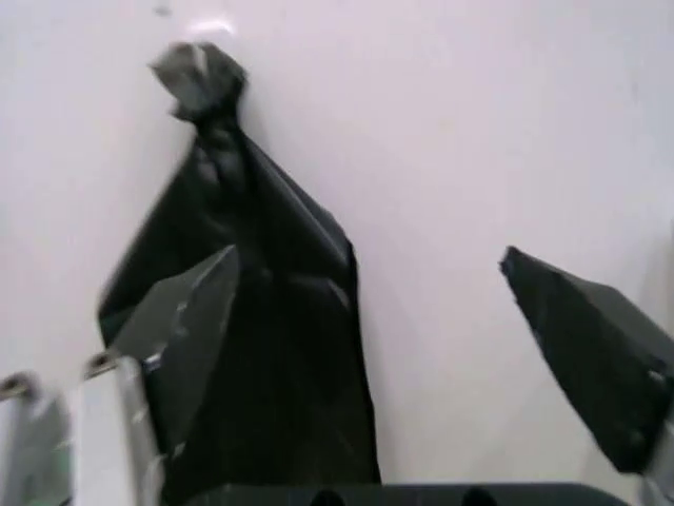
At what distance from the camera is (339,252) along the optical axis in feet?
1.067

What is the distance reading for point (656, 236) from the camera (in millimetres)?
374

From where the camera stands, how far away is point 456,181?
382 millimetres

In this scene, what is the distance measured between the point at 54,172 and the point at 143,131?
0.121 m

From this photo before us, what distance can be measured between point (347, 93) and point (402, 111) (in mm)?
63

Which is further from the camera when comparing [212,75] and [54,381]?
[54,381]

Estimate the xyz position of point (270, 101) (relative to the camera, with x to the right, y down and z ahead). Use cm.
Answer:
(-7.1, -13.0, 38.3)

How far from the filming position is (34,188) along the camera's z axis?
1.355 ft

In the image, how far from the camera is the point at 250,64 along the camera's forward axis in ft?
1.244

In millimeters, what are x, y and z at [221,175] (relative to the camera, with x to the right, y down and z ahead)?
(-119, -64, 364)

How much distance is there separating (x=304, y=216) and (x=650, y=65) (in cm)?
37.7

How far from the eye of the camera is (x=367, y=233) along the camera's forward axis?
0.396 meters

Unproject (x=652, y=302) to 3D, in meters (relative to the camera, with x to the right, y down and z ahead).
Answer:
(0.363, 0.039, 0.385)

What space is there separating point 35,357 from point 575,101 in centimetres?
69.1

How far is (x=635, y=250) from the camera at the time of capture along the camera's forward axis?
1.239ft

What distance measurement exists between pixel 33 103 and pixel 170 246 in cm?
21.7

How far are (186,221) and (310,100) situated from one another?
6.64 inches

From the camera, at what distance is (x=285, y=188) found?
34.4 centimetres

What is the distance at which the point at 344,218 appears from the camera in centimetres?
39.6
